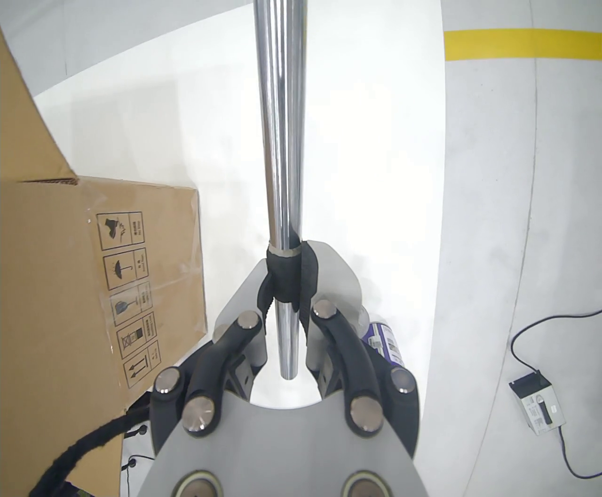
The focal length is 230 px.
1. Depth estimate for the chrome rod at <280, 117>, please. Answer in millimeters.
Roughly 79mm
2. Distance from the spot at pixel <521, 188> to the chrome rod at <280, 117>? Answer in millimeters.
Roughly 1056mm
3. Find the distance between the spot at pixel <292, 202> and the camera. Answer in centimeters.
Roughly 10.0cm
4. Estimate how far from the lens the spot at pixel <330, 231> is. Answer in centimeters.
Roughly 30.1cm
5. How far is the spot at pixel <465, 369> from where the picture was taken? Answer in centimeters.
Roughly 89.6cm
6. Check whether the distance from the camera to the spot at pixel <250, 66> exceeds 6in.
Yes
